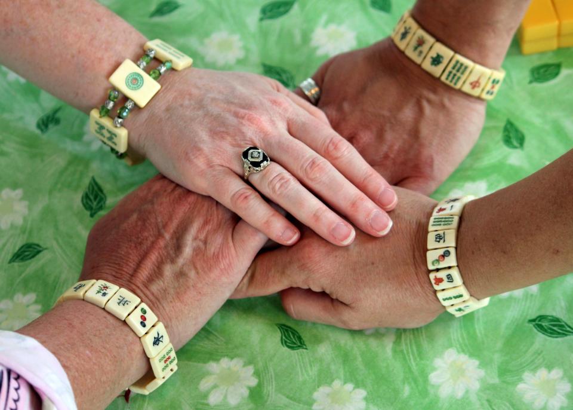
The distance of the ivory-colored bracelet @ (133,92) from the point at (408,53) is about 18.5 cm.
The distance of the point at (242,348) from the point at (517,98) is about 26.0 cm.
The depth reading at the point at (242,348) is 55.3 cm.
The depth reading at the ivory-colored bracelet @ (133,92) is 58.0 cm.
